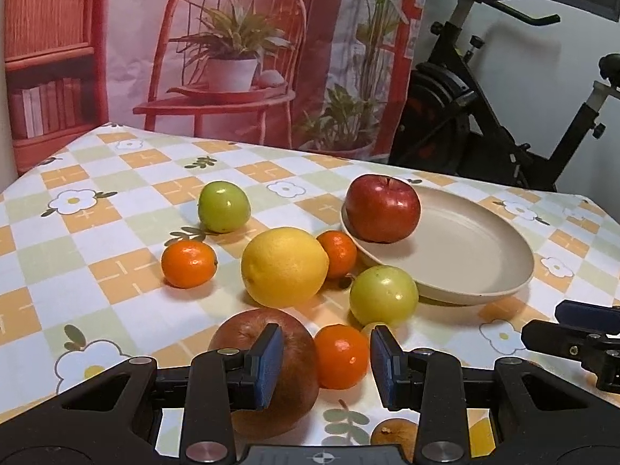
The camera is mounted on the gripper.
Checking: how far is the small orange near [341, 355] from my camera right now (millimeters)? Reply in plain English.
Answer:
The depth of the small orange near [341, 355] is 220 mm.
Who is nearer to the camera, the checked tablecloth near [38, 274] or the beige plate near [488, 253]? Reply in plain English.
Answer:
For the checked tablecloth near [38, 274] versus the beige plate near [488, 253], closer to the camera is the checked tablecloth.
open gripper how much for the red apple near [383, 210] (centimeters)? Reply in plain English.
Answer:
From the image, the width of the red apple near [383, 210] is estimated at 7.0 cm.
